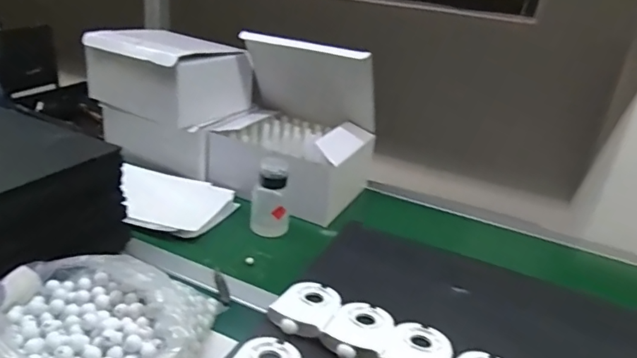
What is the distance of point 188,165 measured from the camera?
938 millimetres

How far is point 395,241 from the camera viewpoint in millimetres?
684

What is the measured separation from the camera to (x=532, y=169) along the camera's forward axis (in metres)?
1.852

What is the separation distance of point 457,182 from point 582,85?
0.555m

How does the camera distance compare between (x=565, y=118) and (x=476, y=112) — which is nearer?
(x=565, y=118)

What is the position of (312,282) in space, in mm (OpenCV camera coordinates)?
(-7, 115, 575)

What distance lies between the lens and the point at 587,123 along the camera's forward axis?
66.22 inches

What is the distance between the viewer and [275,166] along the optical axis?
79.7 cm

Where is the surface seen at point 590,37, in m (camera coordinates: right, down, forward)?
(0.778, -0.406, 1.564)

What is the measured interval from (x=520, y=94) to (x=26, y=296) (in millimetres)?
1649

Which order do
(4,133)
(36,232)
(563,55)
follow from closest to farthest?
(36,232) → (4,133) → (563,55)

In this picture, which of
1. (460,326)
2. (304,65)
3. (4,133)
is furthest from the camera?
(304,65)

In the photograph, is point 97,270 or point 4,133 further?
point 4,133

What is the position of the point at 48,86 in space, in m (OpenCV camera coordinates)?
(-0.694, -0.238, 1.298)

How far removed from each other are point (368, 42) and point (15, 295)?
166.1cm

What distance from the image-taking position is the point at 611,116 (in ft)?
5.106

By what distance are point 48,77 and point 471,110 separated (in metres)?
1.398

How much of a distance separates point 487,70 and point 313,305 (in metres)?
1.506

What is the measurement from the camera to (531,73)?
1737mm

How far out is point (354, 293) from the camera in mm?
569

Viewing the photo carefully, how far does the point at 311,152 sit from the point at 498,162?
1147 millimetres

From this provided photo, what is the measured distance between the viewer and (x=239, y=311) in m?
0.668
